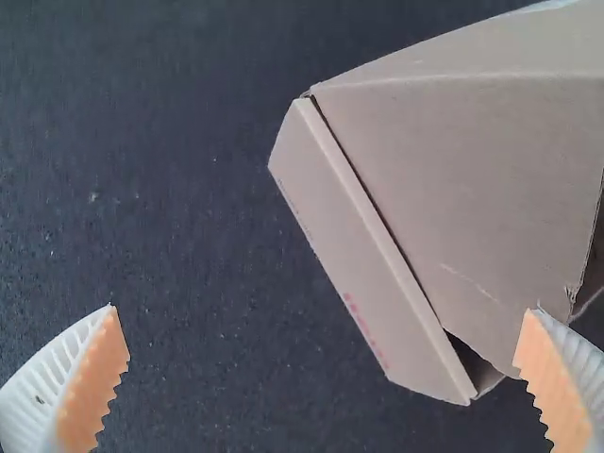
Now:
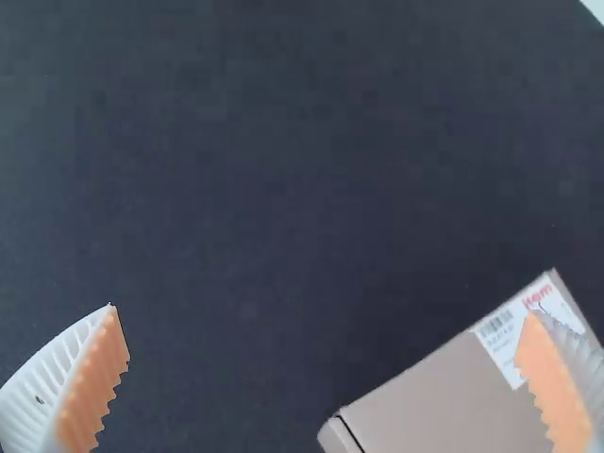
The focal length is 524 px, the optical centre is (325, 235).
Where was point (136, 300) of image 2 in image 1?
[76, 47]
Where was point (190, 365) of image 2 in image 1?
[133, 115]
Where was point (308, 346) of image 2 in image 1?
[281, 90]
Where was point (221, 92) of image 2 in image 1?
out of view
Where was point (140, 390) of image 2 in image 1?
[69, 152]
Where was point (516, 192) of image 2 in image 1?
out of view
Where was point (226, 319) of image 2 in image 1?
[182, 59]
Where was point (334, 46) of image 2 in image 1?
out of view
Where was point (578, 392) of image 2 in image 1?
on the gripper
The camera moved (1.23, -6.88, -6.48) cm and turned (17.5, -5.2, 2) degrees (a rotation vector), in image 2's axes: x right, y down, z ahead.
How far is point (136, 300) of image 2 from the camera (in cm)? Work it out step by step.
Same point in image 1: (76, 47)
Lens distortion: too large to triangulate
Depth ≈ 34.9 cm
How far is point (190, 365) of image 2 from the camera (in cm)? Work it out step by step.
Same point in image 1: (133, 115)
Lens distortion: too large to triangulate
Depth ≈ 33.7 cm
